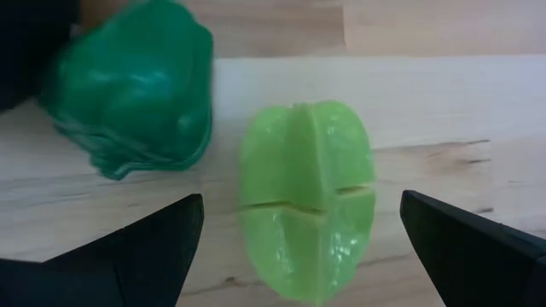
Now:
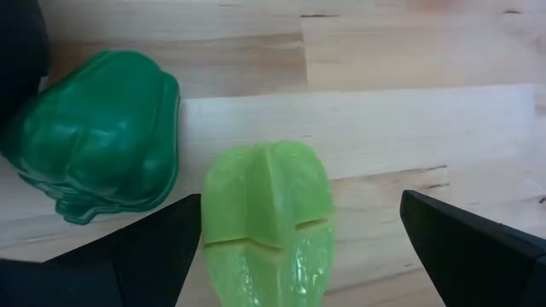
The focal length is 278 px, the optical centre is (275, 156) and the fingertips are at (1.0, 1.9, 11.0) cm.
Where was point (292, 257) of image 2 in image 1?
[331, 224]
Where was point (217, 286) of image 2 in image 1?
[252, 252]
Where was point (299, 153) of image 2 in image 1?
[342, 114]
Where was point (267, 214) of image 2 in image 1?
[310, 174]
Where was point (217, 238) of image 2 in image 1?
[254, 200]
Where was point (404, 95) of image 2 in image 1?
[449, 61]
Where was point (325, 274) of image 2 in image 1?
[360, 245]
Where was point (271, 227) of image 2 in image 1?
[312, 189]
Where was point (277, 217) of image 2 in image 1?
[319, 178]
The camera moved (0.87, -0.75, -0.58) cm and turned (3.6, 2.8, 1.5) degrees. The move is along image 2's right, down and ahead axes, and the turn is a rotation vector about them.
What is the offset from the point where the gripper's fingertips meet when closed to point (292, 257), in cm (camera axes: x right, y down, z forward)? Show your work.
Same point in image 1: (331, 224)
Lens distortion: small
Without the rotation = (331, 224) rotated by (-3.6, -2.8, -1.5) degrees = (320, 241)
Shift in x = 320 − 292 = 28 px
Pixels from centre = 320 − 275 = 45 px
Depth = (focal length × move right − pixels from centre × move ahead) / shift = (278 × 0.87 − 45 × (-0.58)) / 28 = (241.86 − (-26.1)) / 28 = 267.96 / 28 = 9.6 cm
Right of the camera = (x − centre x) × depth / focal length = (292 − 275) × 9.6 / 278 = 0.6 cm
Down from the camera = (y − centre y) × depth / focal length = (257 − 156) × 9.6 / 278 = 3.5 cm
From the fingertips = (right, down, depth) − fingertips = (0.6, 3.5, 9.6) − (1.0, 1.9, 11.0) = (-0.4, 1.6, -1.4) cm
Would the fingertips close on that exact spot? maybe
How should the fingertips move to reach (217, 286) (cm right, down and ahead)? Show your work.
Same point in image 1: (252, 252)
Lens distortion: small
Without the rotation = (252, 252) rotated by (-3.6, -2.8, -1.5) degrees = (240, 273)
Shift in x = 240 − 217 = 23 px
Pixels from centre = 240 − 275 = -35 px
Depth = (focal length × move right − pixels from centre × move ahead) / shift = (278 × 0.87 − (-35) × (-0.58)) / 23 = (241.86 − 20.3) / 23 = 221.56 / 23 = 9.6 cm
Right of the camera = (x − centre x) × depth / focal length = (217 − 275) × 9.6 / 278 = -2.0 cm
Down from the camera = (y − centre y) × depth / focal length = (286 − 156) × 9.6 / 278 = 4.5 cm
From the fingertips = (right, down, depth) − fingertips = (-2.0, 4.5, 9.6) − (1.0, 1.9, 11.0) = (-3.0, 2.6, -1.4) cm
Would the fingertips close on that exact spot? no
